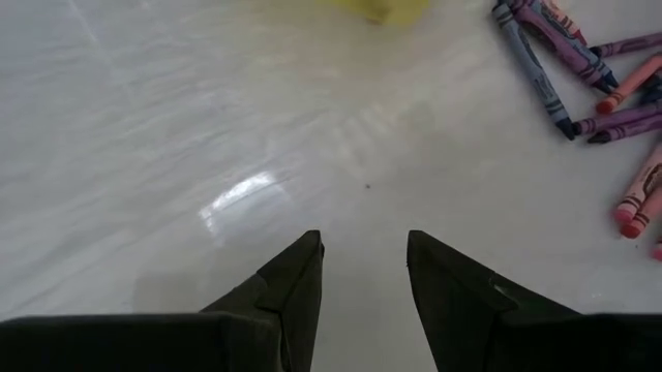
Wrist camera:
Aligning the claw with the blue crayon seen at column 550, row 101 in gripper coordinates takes 12.0 centimeters to the right and 3.7 centimeters up.
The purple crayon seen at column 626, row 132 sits 20.6 centimeters from the gripper's fingertips.
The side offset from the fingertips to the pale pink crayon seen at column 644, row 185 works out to 17.9 centimeters to the right.
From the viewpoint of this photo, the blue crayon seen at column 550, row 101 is 20.0 centimeters away.
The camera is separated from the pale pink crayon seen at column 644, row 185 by 20.1 centimeters.
